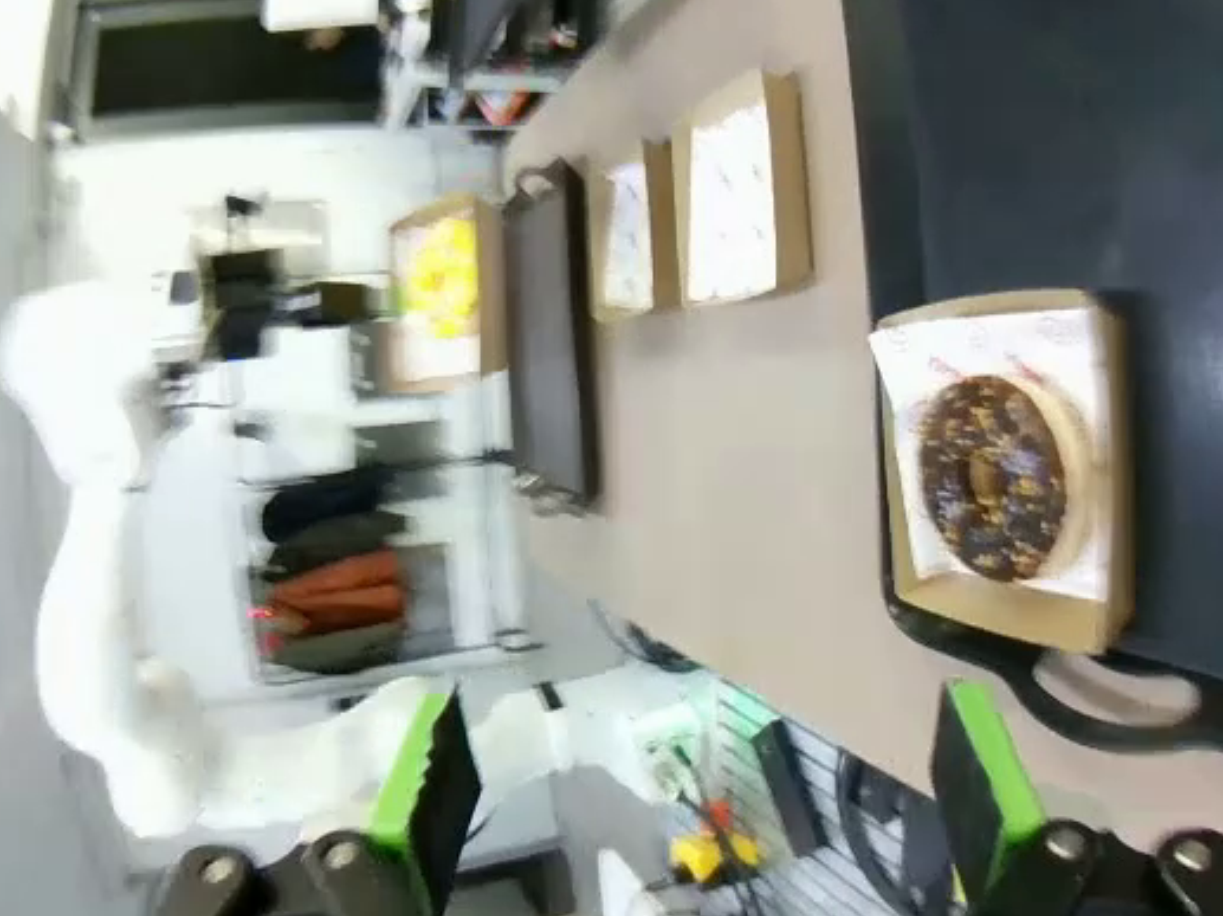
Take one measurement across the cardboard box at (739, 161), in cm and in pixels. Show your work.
Physical size ≈ 15.1 cm
Edge pixels: (735, 82), (748, 300)
Apparent size = √((748 − 735)² + (300 − 82)²) = 218 px
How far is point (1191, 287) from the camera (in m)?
0.291
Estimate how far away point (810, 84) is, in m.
0.504
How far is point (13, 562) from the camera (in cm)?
291.3
